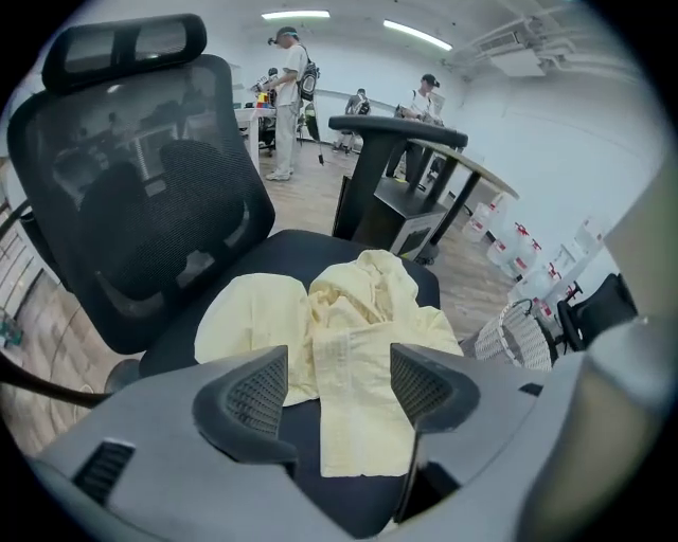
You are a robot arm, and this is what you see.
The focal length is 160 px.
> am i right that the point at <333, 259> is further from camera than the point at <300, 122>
no
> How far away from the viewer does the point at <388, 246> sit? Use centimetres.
about 73.5 cm
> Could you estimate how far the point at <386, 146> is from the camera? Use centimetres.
about 30.5 cm
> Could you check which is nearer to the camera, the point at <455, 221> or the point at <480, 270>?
the point at <480, 270>
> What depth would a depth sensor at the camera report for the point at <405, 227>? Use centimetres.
about 66.6 cm
